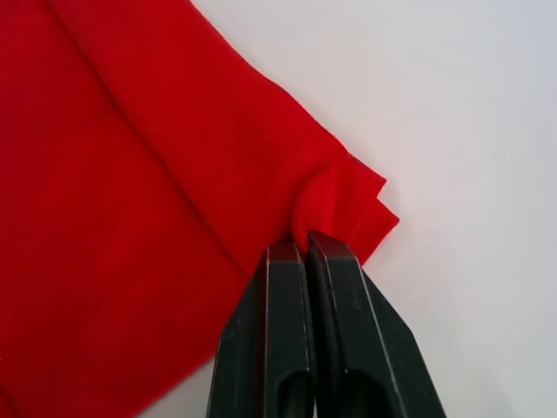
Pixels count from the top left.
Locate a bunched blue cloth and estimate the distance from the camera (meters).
I'd need a view that shows the bunched blue cloth, and this one doesn't.
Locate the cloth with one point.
(344, 198)
